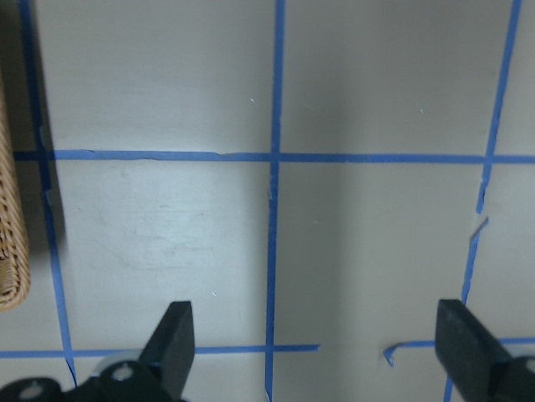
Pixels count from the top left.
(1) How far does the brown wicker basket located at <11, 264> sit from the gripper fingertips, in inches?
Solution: 13.8
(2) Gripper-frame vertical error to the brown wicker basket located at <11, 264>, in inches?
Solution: down: 2.3
